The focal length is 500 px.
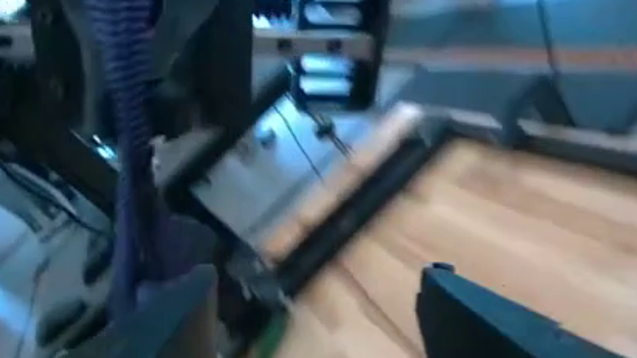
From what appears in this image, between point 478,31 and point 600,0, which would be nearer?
point 600,0

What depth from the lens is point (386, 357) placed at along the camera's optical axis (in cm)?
48.3

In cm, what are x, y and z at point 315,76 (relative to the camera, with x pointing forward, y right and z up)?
(21.6, -0.2, 4.3)

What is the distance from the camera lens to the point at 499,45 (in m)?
2.911

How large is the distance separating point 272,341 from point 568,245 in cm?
33.5

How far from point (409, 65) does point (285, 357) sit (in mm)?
3122

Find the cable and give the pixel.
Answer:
(127,101)

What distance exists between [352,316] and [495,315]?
48.9 centimetres

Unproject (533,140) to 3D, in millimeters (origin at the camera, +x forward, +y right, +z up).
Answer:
(568, 233, 41)

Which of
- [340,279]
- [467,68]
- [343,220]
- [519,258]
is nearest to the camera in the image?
[519,258]

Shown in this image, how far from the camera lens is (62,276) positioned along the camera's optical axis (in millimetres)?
1078

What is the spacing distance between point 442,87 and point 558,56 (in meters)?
0.623

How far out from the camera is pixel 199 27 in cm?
15.5

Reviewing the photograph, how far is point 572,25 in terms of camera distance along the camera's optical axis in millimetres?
2647

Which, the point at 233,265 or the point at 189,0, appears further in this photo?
the point at 233,265

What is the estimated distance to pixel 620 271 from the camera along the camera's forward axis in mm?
411

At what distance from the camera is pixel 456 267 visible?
518 mm

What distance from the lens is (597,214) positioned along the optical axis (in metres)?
0.465
